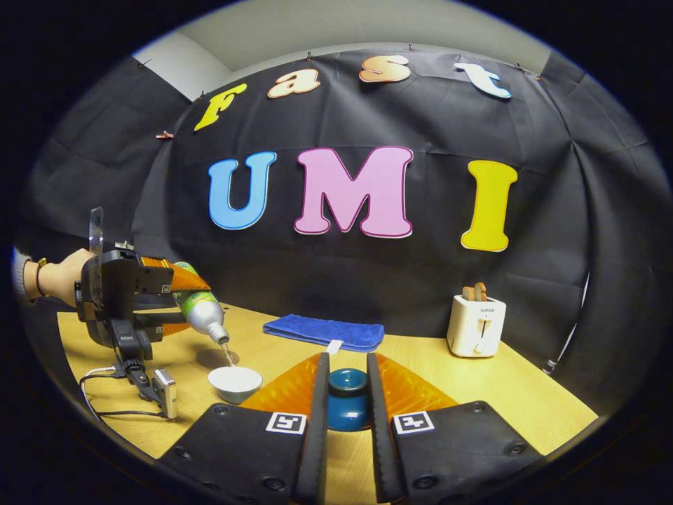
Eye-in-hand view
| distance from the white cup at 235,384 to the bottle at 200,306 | 5.5 in. |
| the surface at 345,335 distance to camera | 24.5 in. |
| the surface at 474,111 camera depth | 19.6 in. |
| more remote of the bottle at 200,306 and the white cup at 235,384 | The bottle. |
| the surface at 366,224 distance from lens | 26.3 in. |
